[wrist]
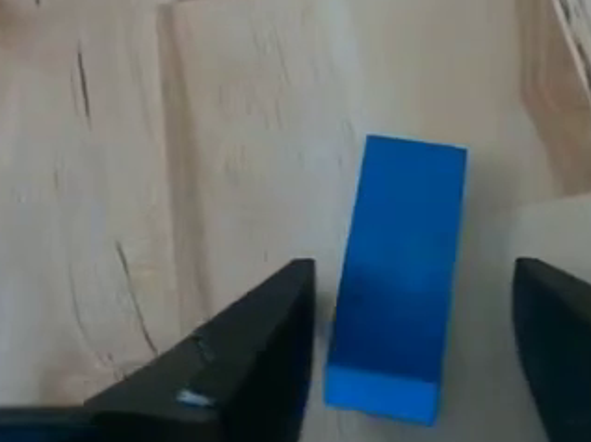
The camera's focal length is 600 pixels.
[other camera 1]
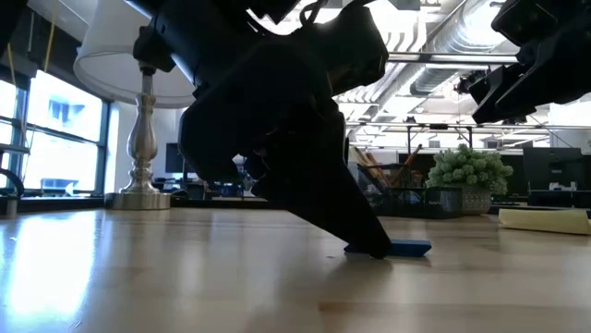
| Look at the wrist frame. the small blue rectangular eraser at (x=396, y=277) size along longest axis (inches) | 2 |
